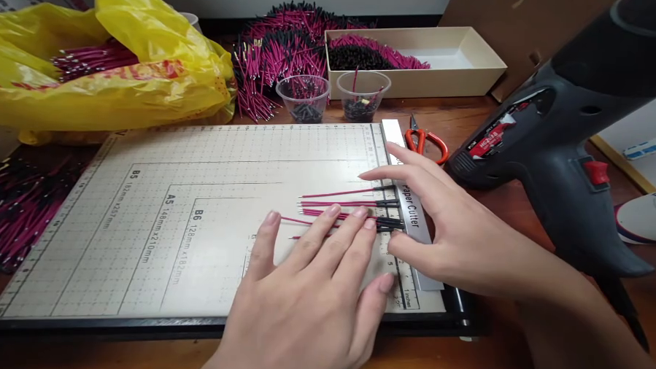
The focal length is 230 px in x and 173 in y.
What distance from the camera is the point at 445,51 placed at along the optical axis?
43.9 cm

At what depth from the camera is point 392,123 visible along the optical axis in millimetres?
253

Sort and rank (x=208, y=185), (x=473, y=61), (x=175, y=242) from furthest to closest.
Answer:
(x=473, y=61) > (x=208, y=185) > (x=175, y=242)

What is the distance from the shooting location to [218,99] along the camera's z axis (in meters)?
0.266

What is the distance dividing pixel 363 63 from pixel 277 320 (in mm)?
415

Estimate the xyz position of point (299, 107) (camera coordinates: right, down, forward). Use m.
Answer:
(-0.037, -0.135, 0.316)

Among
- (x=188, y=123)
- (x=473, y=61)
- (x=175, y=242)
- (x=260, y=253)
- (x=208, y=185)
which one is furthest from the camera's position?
(x=473, y=61)

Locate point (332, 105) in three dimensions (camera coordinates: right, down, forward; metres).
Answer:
(0.006, -0.157, 0.360)

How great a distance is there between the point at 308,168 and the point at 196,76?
0.509 feet

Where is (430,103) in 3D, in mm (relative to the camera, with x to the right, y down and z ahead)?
(154, -159, 356)

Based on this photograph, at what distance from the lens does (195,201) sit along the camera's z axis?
20.6 centimetres

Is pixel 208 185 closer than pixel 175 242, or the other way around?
pixel 175 242

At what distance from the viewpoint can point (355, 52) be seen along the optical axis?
0.348 metres

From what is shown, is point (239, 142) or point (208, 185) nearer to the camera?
point (208, 185)

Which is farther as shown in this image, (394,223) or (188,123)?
(188,123)

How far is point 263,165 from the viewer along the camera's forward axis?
0.755 ft

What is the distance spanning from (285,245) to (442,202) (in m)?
0.123

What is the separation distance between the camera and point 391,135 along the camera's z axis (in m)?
0.243

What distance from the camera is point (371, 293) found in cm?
13.7

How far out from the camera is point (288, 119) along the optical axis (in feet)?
1.113

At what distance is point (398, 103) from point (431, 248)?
31.1cm

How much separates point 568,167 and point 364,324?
206mm

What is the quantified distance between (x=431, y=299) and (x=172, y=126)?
33.9 cm
